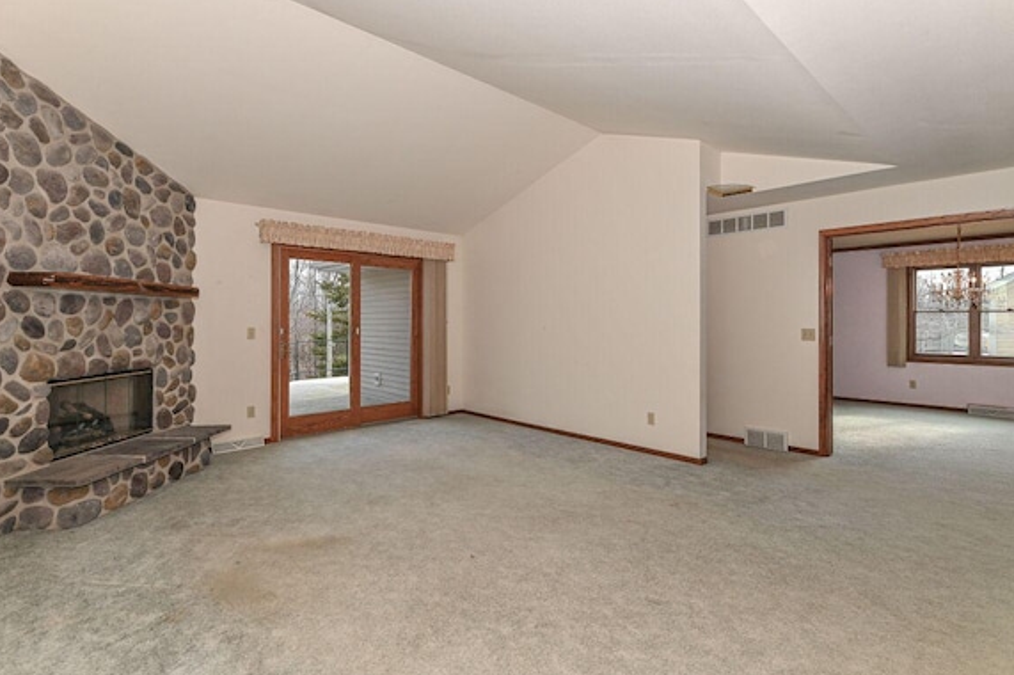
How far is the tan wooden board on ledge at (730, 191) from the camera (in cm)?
466.8
